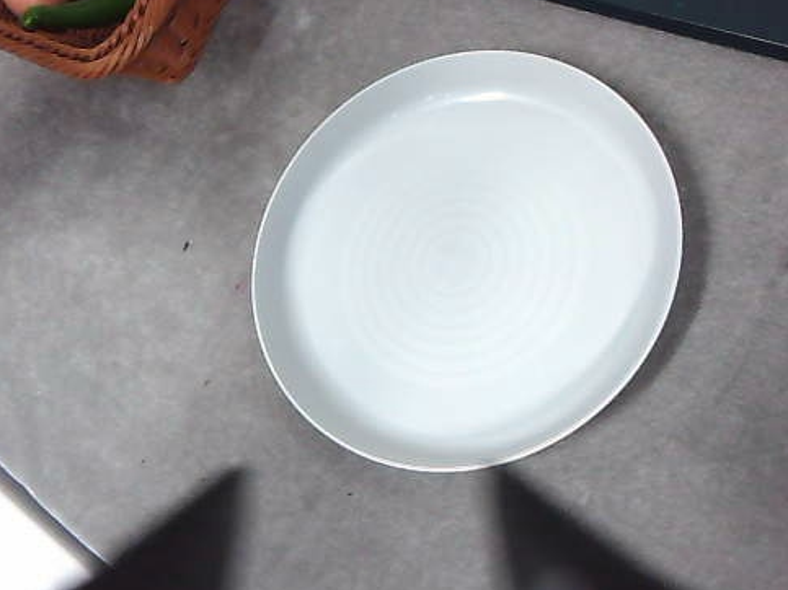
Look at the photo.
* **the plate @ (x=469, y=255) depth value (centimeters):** 32.0
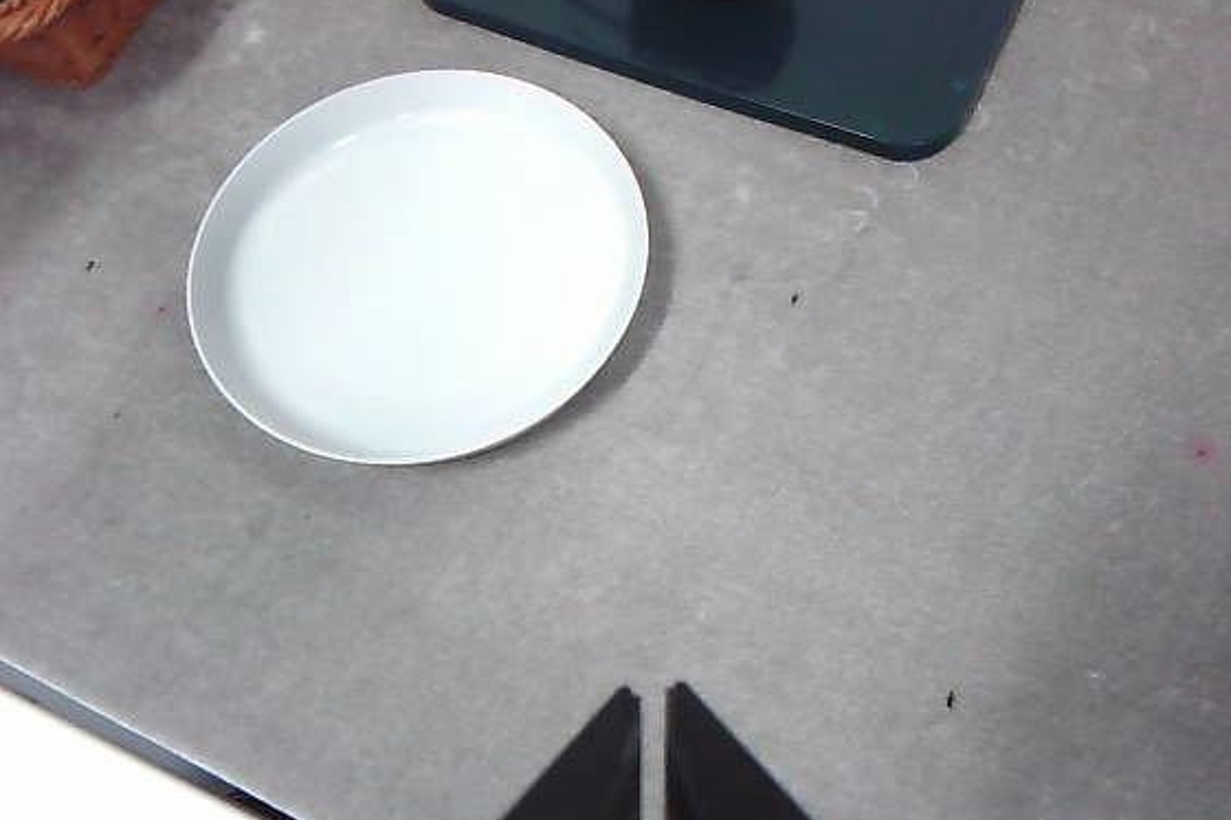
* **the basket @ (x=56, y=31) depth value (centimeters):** 42.7
